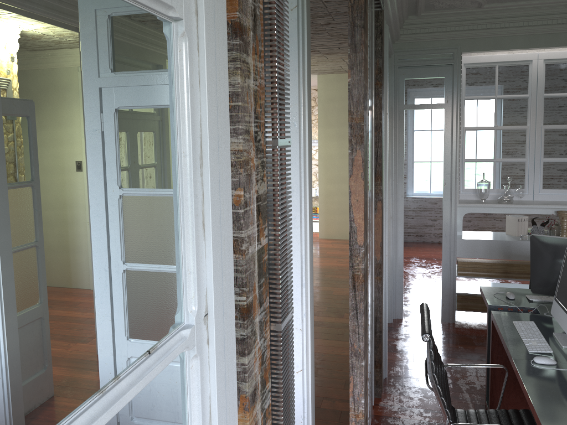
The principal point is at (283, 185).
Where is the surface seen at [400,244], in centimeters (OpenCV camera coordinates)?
(119, 61, 498)

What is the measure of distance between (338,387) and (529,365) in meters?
1.62

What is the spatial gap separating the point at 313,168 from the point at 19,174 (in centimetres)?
1067

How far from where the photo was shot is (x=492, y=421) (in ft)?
8.07

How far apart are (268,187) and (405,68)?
13.6 ft

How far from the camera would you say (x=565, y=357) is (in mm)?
2530

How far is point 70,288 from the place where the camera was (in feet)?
1.62

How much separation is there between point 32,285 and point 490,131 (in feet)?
16.9

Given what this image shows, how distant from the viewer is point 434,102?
4806 mm

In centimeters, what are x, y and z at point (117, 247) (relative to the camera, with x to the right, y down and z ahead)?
(-19, 7, 57)

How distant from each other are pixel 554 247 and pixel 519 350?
2.85ft

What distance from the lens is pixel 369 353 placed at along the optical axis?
2.98 metres

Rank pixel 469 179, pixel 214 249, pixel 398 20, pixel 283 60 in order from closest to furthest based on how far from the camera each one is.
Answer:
pixel 214 249
pixel 283 60
pixel 398 20
pixel 469 179

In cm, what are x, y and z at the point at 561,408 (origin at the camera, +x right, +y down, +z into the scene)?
(117, 94, 206)

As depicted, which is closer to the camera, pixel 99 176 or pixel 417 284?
pixel 99 176

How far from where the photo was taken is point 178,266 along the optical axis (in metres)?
0.72

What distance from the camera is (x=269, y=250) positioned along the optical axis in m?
1.04

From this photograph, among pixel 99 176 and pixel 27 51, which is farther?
pixel 99 176

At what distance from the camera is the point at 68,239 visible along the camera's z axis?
49cm

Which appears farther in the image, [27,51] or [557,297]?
[557,297]

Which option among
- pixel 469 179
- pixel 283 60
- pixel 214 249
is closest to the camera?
pixel 214 249

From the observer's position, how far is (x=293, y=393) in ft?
3.84

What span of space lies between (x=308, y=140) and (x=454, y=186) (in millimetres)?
2762
